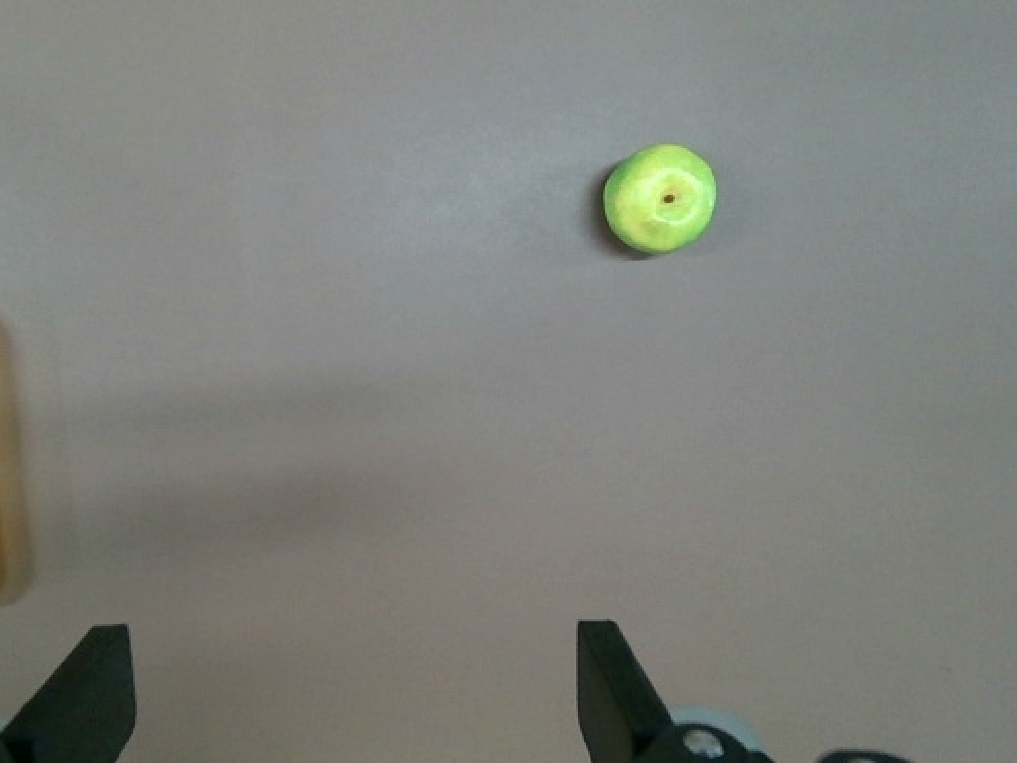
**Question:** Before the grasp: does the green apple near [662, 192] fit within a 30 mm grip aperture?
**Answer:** no

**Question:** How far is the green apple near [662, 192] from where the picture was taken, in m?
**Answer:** 0.559 m

